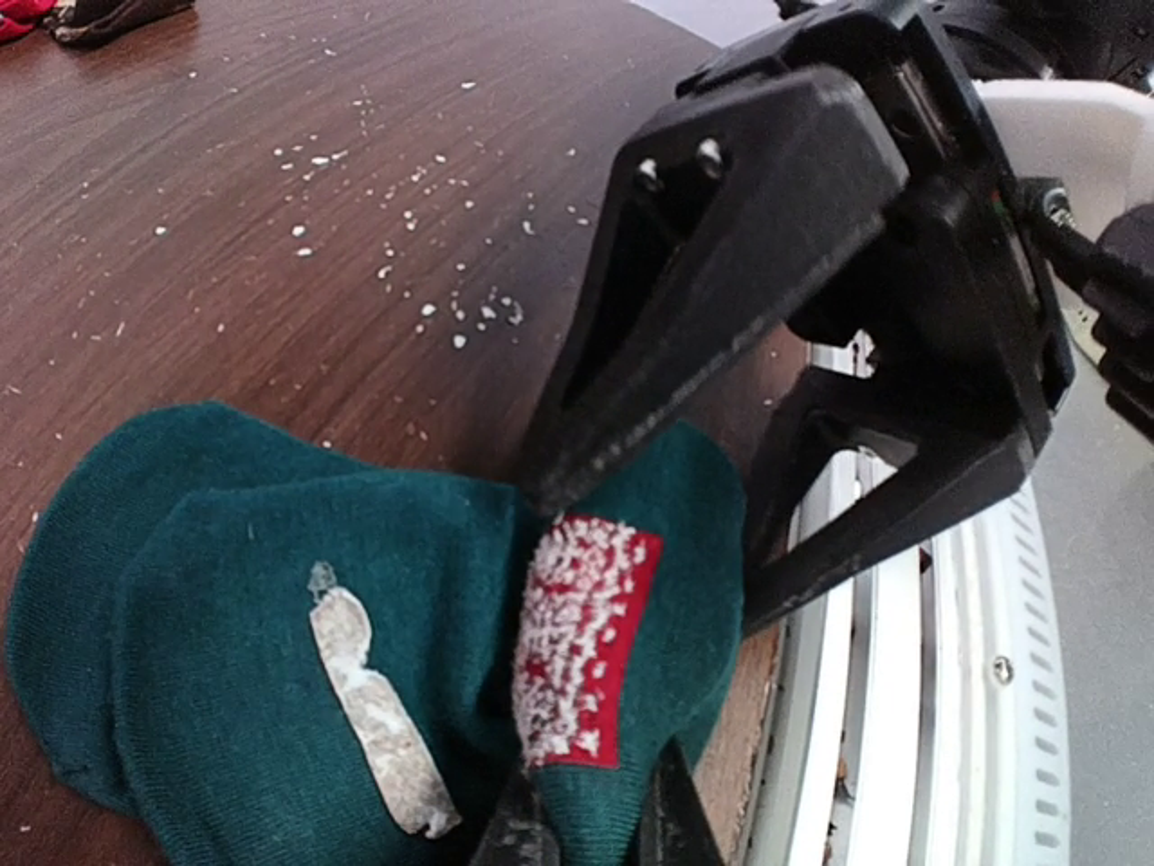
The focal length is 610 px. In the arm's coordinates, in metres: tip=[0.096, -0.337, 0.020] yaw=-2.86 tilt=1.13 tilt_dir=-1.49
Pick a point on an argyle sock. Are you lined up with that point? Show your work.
Argyle sock: at (166, 455)
Where the gripper would land if lowered straight down: (599, 760)
Error right in the image ≈ -0.088 m
Error up in the image ≈ 0.043 m
Image right, in the arm's axes = (cos(yaw), sin(yaw)) = (cos(-2.86), sin(-2.86)) = (-0.961, -0.278)
Image up, in the arm's axes = (-sin(yaw), cos(yaw)) = (0.278, -0.961)
Move = error right × image right + error up × image up = -0.088 × (-0.961, -0.278) + 0.043 × (0.278, -0.961) = (0.097, -0.017) m
Goal = tip + move = (0.096, -0.337) + (0.097, -0.017) = (0.193, -0.354) m
Distance to move = √(0.097² + (-0.017)²) = 0.098 m
Lined up (within 0.02 m)? 0.098 ≥ 0.02, so no
